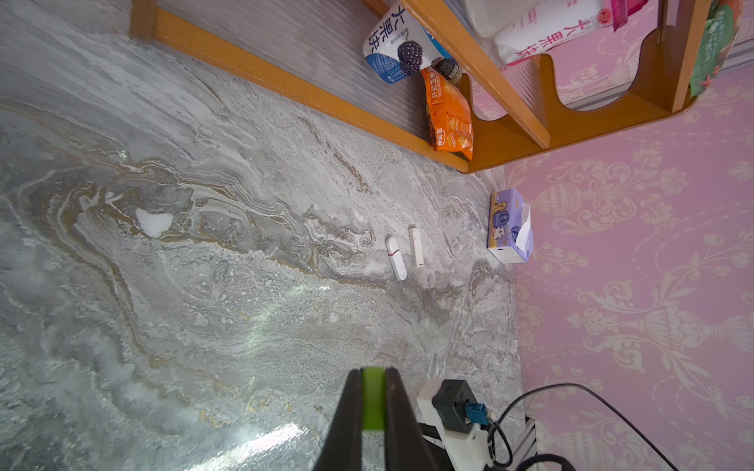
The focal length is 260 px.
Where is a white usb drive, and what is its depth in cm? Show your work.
Position in the image: (396, 259)
Opposite edges: (389, 237), (402, 279)
Apparent size = √((402 - 389)² + (279 - 237)²) = 44 px
Real size ≈ 5.8 cm
Depth = focal length · real size / apparent size = 260 · 5.8 / 44 = 34.3 cm
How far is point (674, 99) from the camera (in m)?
0.294
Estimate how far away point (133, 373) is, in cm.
17.3
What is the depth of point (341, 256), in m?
0.304
